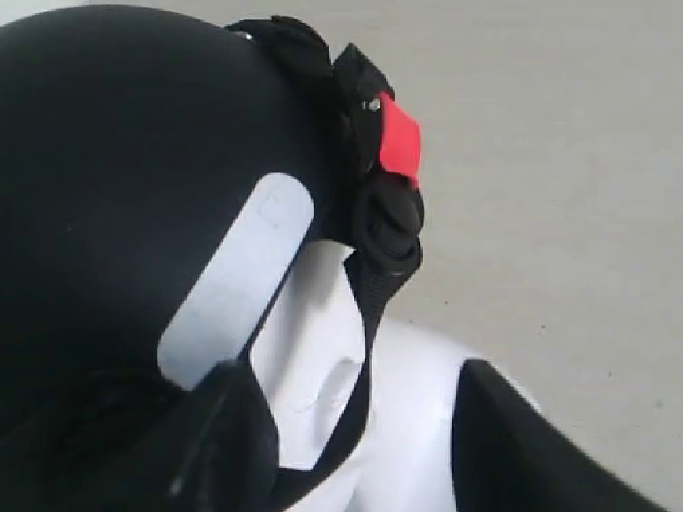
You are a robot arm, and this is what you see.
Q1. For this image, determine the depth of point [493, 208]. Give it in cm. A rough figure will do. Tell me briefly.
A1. The distance from the camera to point [493, 208] is 57 cm.

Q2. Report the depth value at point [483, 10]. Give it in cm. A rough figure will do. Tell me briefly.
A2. Looking through the camera, point [483, 10] is about 68 cm away.

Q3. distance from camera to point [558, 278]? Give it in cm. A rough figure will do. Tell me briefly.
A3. The distance between the lens and point [558, 278] is 51 cm.

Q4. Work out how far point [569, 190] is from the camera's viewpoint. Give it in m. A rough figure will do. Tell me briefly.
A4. The depth of point [569, 190] is 0.54 m.

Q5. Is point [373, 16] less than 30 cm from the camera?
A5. no

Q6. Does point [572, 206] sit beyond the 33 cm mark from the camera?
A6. yes

